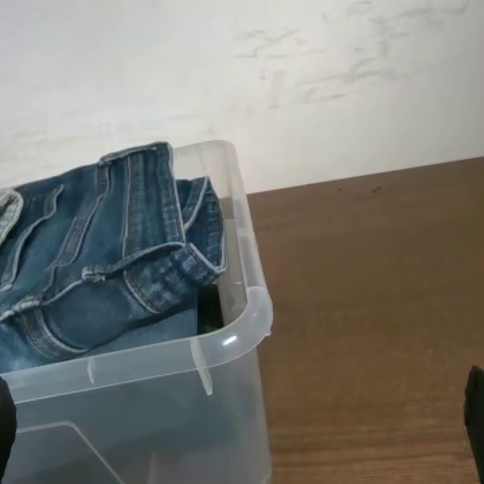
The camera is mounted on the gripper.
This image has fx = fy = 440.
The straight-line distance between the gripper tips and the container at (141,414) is 0.143 metres.
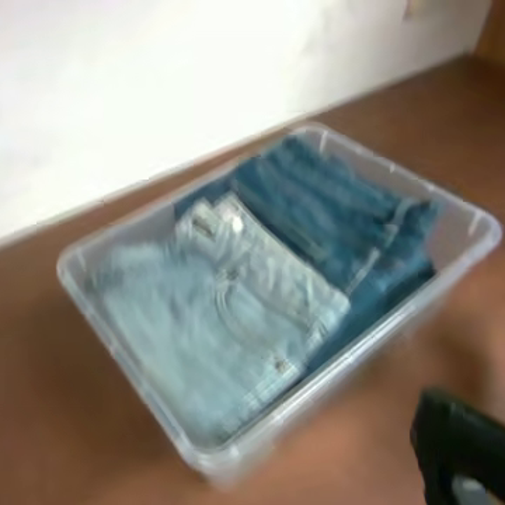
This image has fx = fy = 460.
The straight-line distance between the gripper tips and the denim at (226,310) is 0.343 metres.
